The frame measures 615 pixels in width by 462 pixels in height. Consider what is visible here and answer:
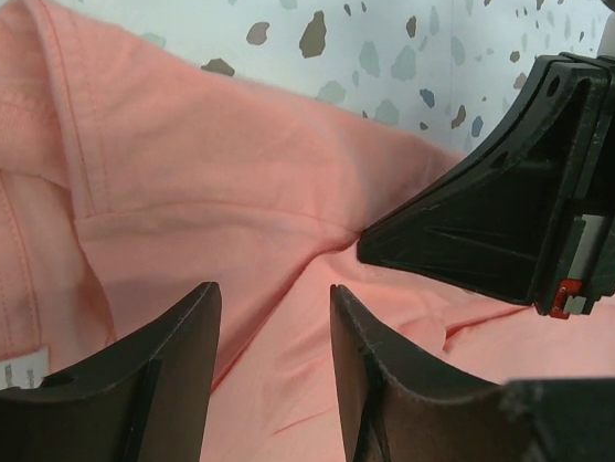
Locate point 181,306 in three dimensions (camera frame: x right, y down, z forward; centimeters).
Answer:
(-3.4, 2.1, 11.7)

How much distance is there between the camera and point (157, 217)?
0.166 metres

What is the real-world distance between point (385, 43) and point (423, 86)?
3.9 cm

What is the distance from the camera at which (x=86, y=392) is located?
0.200 feet

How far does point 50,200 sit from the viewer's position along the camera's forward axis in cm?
15.1

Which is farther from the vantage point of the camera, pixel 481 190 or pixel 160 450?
pixel 481 190

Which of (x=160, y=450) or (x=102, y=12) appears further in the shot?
(x=102, y=12)

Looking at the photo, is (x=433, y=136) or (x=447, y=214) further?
(x=433, y=136)

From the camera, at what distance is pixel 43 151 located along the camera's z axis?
143 millimetres

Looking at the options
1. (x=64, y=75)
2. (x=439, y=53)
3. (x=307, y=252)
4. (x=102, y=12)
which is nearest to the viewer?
(x=64, y=75)

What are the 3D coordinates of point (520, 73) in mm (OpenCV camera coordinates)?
(161, -119, 325)

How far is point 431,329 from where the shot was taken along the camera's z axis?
27.3cm

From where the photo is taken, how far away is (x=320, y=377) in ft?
0.792

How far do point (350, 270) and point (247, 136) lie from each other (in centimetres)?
8.9

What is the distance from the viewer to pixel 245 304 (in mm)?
204

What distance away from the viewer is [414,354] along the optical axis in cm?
8.7

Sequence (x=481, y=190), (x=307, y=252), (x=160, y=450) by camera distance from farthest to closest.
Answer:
(x=307, y=252) → (x=481, y=190) → (x=160, y=450)

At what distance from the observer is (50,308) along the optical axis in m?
0.156

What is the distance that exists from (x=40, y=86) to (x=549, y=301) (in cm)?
20.7

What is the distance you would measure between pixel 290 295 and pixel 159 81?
4.39 inches

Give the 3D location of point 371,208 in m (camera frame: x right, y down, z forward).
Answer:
(0.034, -0.012, 0.228)

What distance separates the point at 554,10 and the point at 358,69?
225 millimetres

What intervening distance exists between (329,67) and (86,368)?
185 millimetres
